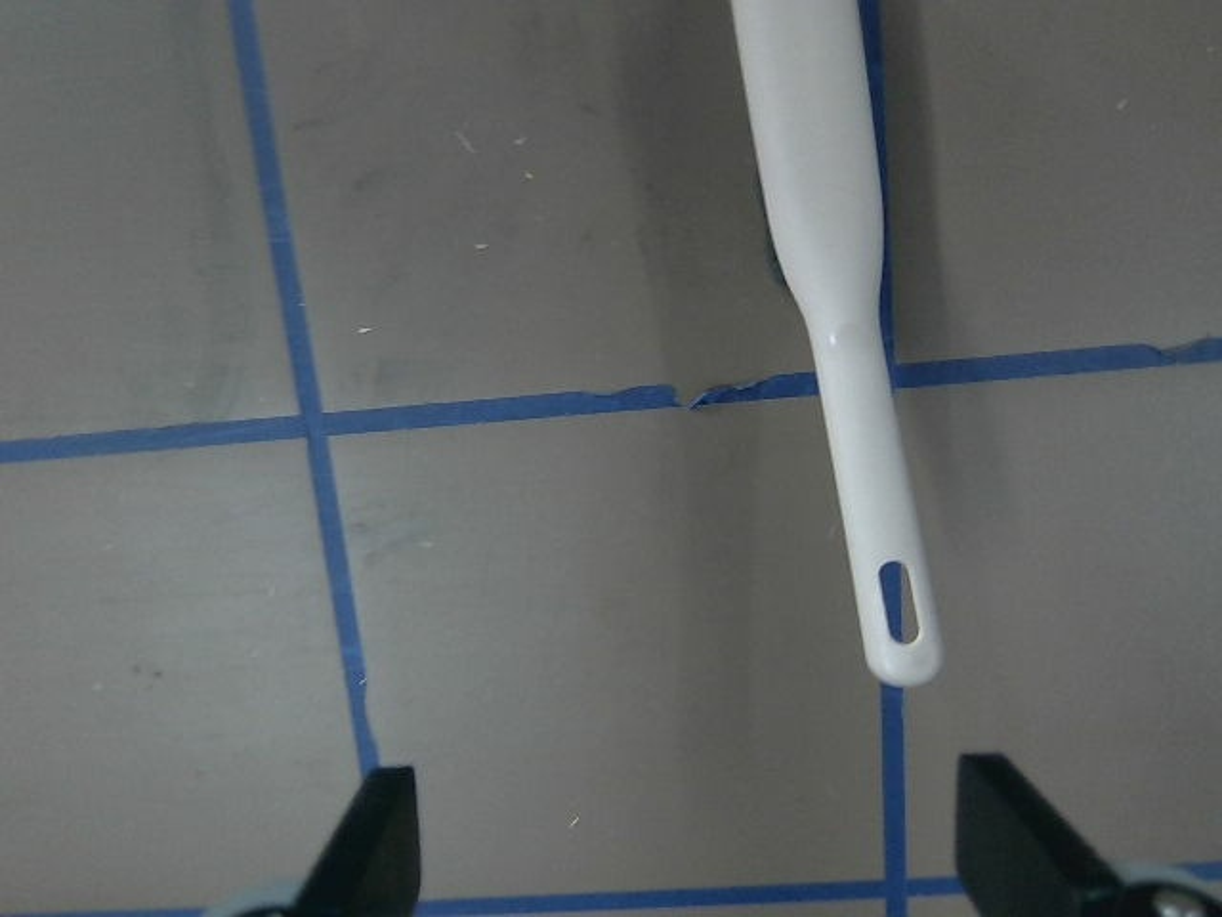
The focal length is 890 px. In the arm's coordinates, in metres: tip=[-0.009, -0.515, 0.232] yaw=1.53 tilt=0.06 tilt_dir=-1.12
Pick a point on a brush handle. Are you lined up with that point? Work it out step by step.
Brush handle: pixel (799, 46)
Spot straight below the gripper: (673, 529)
Error right in the picture ≈ 0.043 m
Error up in the picture ≈ 0.173 m
Picture right, in the arm's axes = (cos(yaw), sin(yaw)) = (cos(1.53), sin(1.53)) = (0.041, 0.999)
Picture up, in the arm's axes = (-sin(yaw), cos(yaw)) = (-0.999, 0.041)
Move = error right × picture right + error up × picture up = 0.043 × (0.041, 0.999) + 0.173 × (-0.999, 0.041) = (-0.171, 0.050) m
Goal = tip + move = (-0.009, -0.515) + (-0.171, 0.050) = (-0.180, -0.465) m
Length of the move = √((-0.171)² + 0.050²) = 0.178 m
Lined up (within 0.02 m)? 0.178 ≥ 0.02, so no
